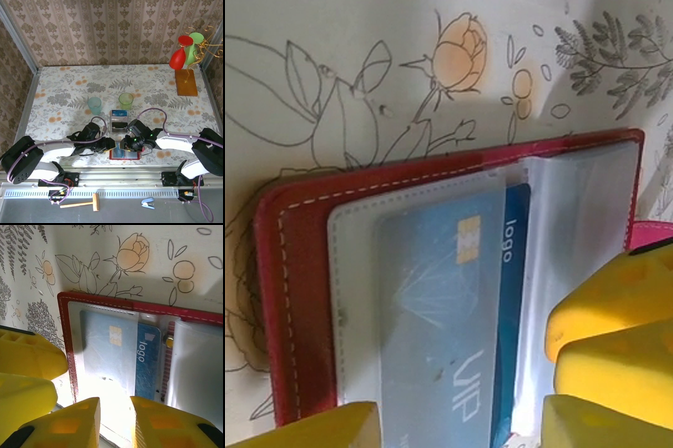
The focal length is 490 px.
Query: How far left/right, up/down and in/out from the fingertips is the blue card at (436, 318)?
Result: Measured from the fingertips in the gripper frame, the blue card at (436, 318) lies 0.6 cm to the left, 0.6 cm up and 2.6 cm forward.
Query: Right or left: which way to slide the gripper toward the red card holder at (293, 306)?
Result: Horizontally, the red card holder at (293, 306) is offset from the gripper to the left.
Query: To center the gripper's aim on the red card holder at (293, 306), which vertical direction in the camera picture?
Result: To aim directly at the red card holder at (293, 306), the end effector must shift, in its own camera frame, up.
